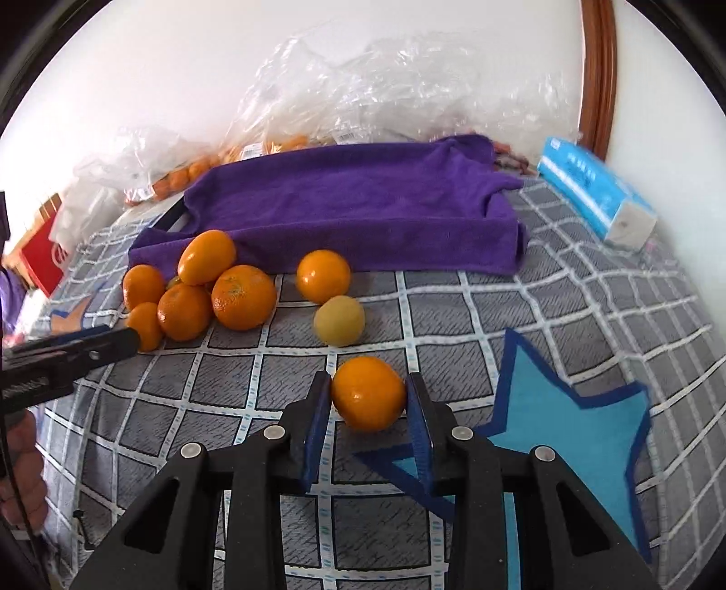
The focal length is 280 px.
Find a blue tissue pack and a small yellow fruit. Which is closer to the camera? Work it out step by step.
Blue tissue pack: pixel (593, 183), depth ≈ 19.9 cm
Small yellow fruit: pixel (339, 322), depth ≈ 14.2 cm
Compare the depths: 14.2 < 19.9
Closer to the camera: small yellow fruit
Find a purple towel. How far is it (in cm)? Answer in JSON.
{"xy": [386, 205], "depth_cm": 24.2}
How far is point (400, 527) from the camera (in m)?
0.08
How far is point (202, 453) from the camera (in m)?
0.06
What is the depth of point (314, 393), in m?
0.10
